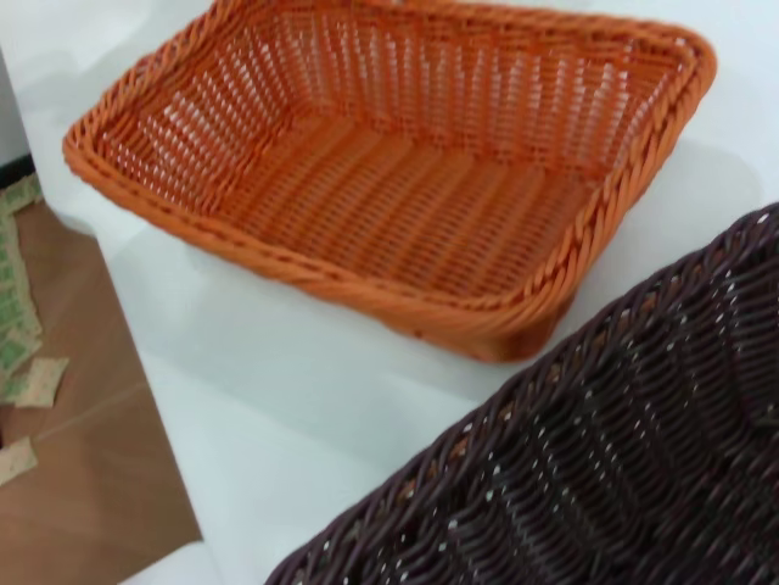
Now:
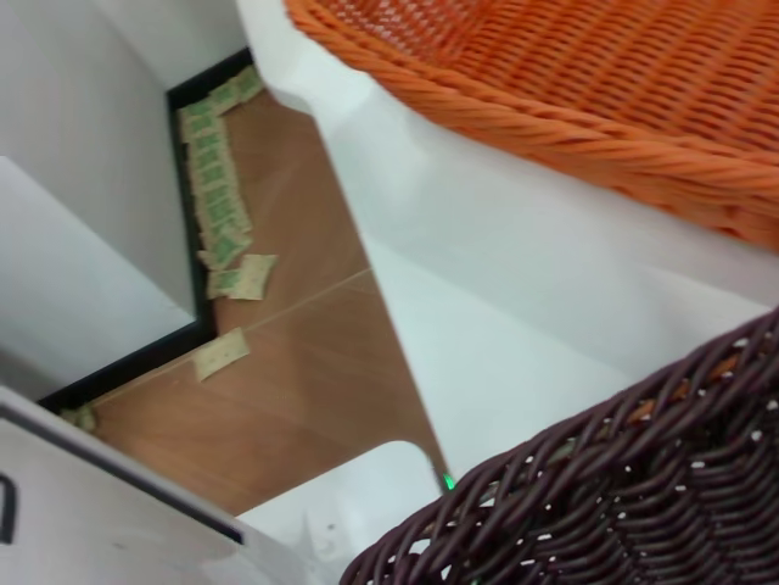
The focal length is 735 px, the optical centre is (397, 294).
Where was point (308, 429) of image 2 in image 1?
[104, 542]
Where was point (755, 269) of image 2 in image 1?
[456, 372]
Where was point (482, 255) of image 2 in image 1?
[248, 366]
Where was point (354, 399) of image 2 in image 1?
[155, 505]
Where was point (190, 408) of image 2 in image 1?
out of view
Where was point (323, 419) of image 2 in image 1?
[120, 530]
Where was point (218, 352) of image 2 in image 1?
[2, 466]
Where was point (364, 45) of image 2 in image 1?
[136, 193]
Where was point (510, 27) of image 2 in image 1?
[274, 170]
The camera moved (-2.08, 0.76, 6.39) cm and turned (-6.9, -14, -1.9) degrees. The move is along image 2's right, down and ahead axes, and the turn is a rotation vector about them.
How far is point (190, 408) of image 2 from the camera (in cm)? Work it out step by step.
In image 1: out of view, so can't triangulate
Depth ~ 136.6 cm
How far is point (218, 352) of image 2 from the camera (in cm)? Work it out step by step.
In image 1: (2, 466)
Lens distortion: small
Corrected for the turn = (2, 466) rotated by (6.9, 14, 1.9) degrees = (212, 354)
Shift in x = 212 - 218 = -6 px, too small to triangulate
Depth ~ 141.6 cm
